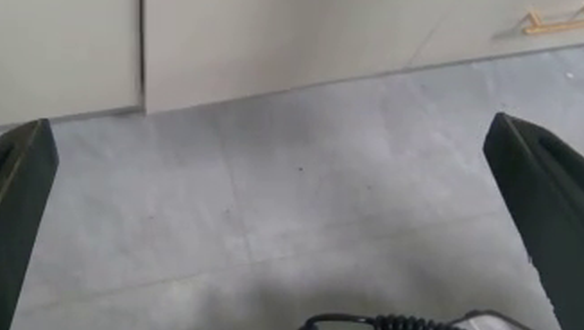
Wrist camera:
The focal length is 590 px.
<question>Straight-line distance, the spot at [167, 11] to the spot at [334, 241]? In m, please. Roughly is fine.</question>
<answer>0.43</answer>
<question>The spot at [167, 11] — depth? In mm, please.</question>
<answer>615</answer>
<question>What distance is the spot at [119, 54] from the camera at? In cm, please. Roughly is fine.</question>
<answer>65</answer>
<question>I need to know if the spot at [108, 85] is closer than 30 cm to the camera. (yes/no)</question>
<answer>No</answer>
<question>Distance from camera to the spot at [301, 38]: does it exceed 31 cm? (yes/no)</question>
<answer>Yes</answer>
